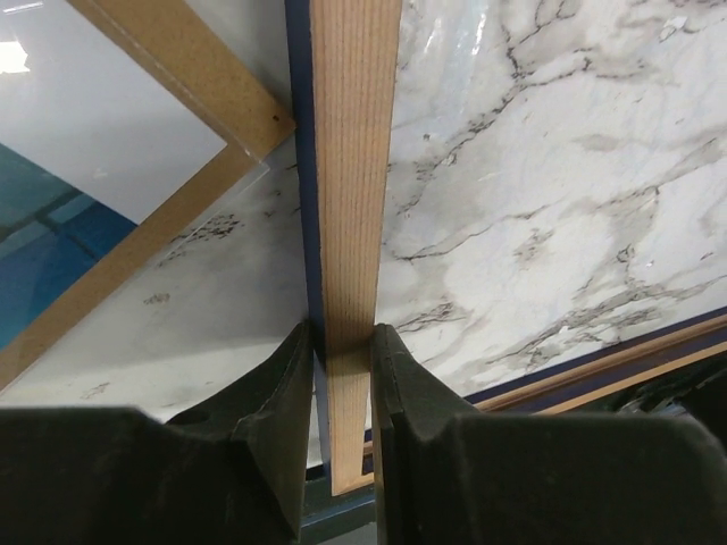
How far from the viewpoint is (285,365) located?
10.4cm

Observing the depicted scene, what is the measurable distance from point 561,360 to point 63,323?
0.802 feet

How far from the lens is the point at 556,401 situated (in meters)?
0.258

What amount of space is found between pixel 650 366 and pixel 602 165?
19.3cm

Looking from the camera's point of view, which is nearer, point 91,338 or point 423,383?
point 423,383

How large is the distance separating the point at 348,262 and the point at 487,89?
5.5 cm

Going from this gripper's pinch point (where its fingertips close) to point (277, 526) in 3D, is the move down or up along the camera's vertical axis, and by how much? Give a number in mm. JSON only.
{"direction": "down", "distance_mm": 29}

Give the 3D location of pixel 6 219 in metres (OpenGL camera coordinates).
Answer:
(-0.070, 0.011, -0.085)

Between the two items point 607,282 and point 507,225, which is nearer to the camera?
point 507,225

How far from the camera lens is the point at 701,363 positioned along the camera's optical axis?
0.345 metres

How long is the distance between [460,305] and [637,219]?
8.0cm

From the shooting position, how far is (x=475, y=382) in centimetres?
23.5

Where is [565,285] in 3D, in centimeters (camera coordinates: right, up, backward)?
(8.7, -0.3, -19.5)

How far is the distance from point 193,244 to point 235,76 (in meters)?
0.045

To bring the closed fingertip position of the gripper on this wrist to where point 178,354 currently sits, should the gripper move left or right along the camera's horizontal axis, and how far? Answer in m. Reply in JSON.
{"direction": "left", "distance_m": 0.052}

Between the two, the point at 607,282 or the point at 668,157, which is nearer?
the point at 668,157

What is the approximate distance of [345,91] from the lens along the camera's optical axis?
87mm

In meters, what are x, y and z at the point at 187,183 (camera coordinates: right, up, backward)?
(-0.037, 0.020, -0.093)

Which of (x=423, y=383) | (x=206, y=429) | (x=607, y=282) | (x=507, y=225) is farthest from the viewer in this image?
(x=607, y=282)

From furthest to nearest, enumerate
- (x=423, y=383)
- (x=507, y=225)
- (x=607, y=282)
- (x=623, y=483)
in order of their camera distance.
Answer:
1. (x=607, y=282)
2. (x=507, y=225)
3. (x=423, y=383)
4. (x=623, y=483)

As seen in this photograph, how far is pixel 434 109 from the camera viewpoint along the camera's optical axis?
0.353 ft

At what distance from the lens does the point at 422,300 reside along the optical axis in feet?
0.535

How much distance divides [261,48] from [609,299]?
0.677 feet

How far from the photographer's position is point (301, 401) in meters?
0.115

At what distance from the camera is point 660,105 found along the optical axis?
0.135 meters

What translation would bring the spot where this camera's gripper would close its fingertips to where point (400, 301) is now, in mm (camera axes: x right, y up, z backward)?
(18, 10, -10)

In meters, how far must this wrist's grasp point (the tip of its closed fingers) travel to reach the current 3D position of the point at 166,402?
0.067
